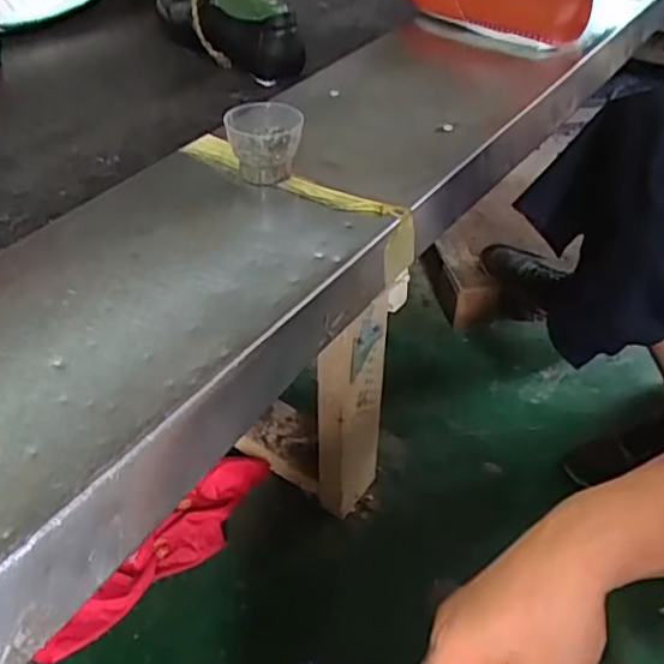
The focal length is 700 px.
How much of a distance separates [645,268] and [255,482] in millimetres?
654

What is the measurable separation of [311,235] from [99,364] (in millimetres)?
184

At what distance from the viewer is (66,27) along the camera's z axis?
101.8 cm

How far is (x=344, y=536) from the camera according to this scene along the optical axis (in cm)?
113.0

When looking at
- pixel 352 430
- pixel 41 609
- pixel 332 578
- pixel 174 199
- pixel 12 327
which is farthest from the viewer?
pixel 332 578

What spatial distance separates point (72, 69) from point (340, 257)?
0.579m

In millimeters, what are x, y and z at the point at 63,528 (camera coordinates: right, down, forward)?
(-136, 99, 349)

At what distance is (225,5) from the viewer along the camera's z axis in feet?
2.690

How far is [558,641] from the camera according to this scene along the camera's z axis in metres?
0.349

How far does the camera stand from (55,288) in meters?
0.476

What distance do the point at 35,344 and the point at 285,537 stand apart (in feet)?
2.445

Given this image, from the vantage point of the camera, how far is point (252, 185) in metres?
0.575

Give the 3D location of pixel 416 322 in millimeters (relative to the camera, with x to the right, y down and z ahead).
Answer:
(176, -21, 1489)

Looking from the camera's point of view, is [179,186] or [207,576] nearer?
[179,186]

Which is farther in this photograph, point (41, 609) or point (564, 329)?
point (564, 329)

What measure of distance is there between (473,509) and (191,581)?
46.8cm

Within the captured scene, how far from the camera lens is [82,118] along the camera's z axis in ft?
2.480

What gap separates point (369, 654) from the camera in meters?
1.044

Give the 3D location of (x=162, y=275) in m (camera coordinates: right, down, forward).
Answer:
(-0.120, -0.040, 0.490)

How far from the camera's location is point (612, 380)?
53.08 inches

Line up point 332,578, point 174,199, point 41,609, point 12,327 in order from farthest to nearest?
point 332,578 → point 174,199 → point 12,327 → point 41,609

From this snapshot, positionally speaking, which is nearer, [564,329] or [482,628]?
[482,628]

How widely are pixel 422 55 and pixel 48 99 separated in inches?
17.28
